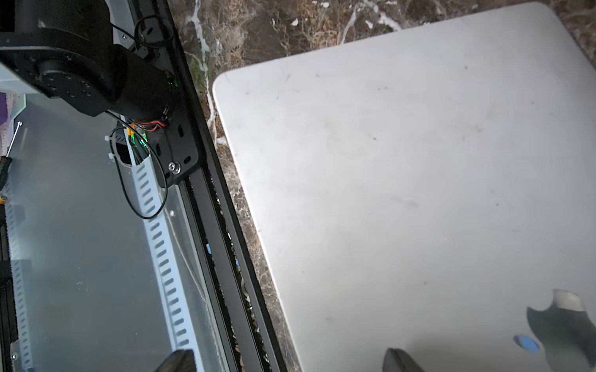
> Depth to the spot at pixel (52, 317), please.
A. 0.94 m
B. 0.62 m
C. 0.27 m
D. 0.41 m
D. 0.41 m
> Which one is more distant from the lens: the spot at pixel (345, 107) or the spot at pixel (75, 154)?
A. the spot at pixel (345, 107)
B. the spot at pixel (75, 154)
B. the spot at pixel (75, 154)
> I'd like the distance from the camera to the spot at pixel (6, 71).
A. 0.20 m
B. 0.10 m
A. 0.20 m
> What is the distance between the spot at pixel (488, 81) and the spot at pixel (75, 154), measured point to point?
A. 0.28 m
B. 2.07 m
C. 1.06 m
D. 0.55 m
D. 0.55 m
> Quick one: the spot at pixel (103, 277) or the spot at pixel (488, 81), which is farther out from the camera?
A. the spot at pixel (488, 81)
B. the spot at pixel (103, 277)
B. the spot at pixel (103, 277)
